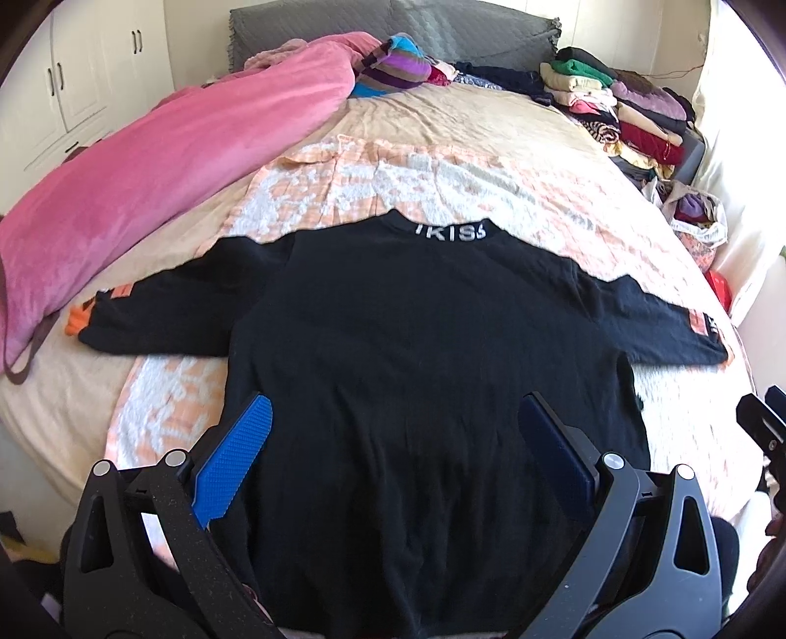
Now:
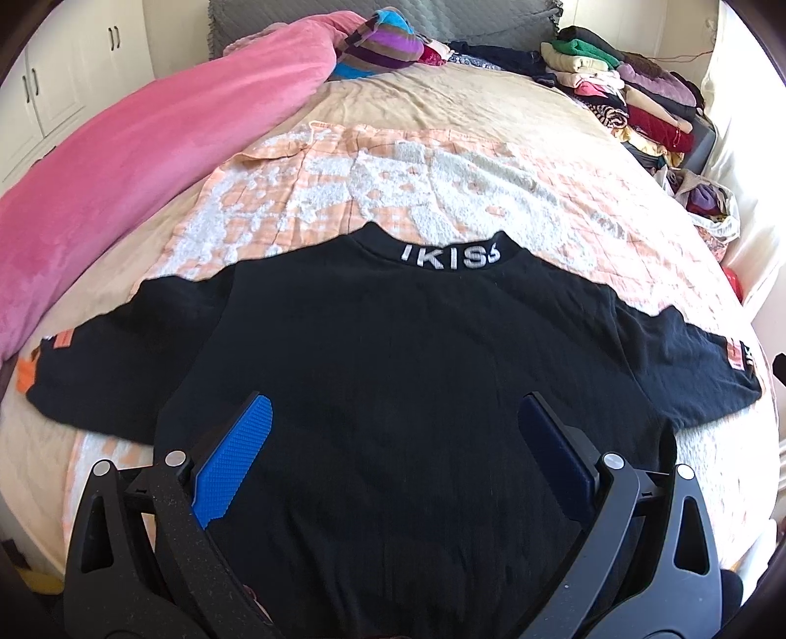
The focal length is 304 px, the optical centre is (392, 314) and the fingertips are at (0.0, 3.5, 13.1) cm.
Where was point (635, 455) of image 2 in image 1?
[595, 371]
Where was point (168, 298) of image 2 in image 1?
[245, 249]
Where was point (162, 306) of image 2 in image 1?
[240, 254]
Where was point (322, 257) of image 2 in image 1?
[360, 230]
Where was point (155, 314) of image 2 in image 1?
[233, 260]
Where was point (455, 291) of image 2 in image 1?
[453, 254]
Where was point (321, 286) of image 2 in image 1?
[360, 248]
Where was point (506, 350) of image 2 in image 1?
[489, 291]
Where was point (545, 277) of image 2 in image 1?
[519, 249]
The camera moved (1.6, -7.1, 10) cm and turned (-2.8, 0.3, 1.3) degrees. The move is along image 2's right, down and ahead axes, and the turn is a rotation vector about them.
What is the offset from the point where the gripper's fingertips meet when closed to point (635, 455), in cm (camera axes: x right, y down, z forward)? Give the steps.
In image 1: (595, 371)
Lens distortion: too large to triangulate
Depth ≈ 16.4 cm
Right of the camera ≈ 19.5 cm
Down from the camera ≈ 11.3 cm
From the fingertips = (right, down, depth) - fingertips = (19.5, 11.3, 16.4) - (0.0, 3.5, 13.1) = (19.5, 7.8, 3.3) cm
Between the fingers? no
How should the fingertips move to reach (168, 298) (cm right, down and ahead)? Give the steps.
In image 1: (245, 249)
Lens distortion: too large to triangulate
Depth ≈ 20.6 cm
Right of the camera ≈ -19.0 cm
Down from the camera ≈ -1.3 cm
From the fingertips = (right, down, depth) - fingertips = (-19.0, -1.3, 20.6) - (0.0, 3.5, 13.1) = (-19.0, -4.8, 7.5) cm
Between the fingers? no
